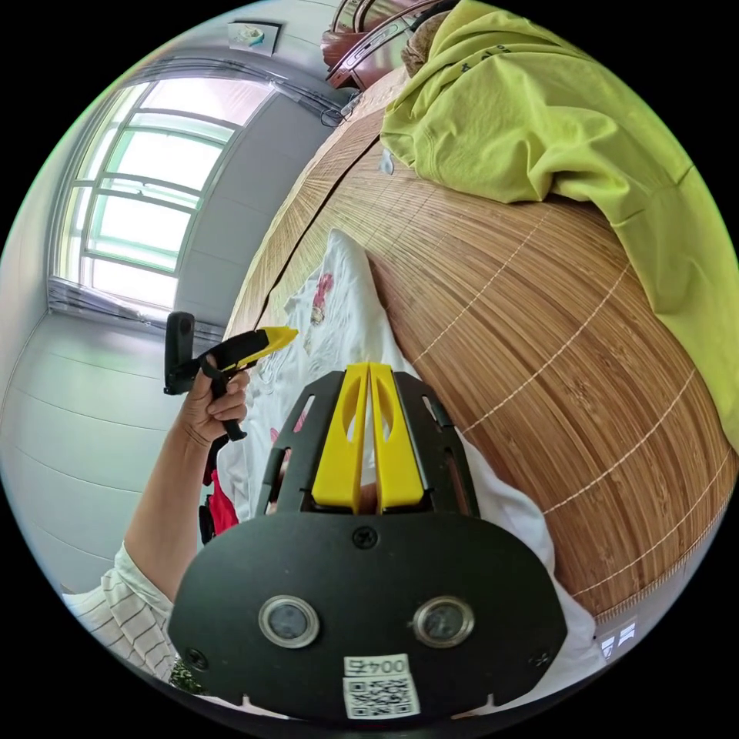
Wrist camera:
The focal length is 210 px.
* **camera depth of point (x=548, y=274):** 4 in
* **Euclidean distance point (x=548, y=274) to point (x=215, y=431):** 14 in
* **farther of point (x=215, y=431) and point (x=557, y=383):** point (x=215, y=431)
